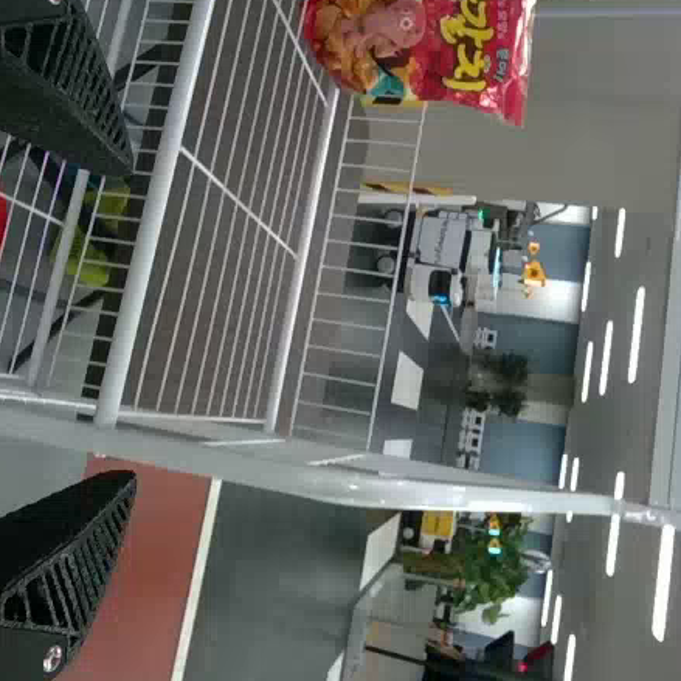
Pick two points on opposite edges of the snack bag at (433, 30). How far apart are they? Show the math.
True size ~ 21.8 cm
Edge pixels: (302, 19), (531, 39)
Size in pixels = sqrt((531 - 302)**2 + (39 - 19)**2) = 230 px
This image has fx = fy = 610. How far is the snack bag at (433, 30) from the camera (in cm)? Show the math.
Depth = focal length * true size / size in pixels = 610 * 21.8 / 230 = 57.8 cm
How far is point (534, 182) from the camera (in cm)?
223.2
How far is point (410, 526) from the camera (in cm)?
833.2
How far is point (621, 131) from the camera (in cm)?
176.8
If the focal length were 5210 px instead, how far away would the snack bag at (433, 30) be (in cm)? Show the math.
Depth = focal length * true size / size in pixels = 5210 * 21.8 / 230 = 493.8 cm
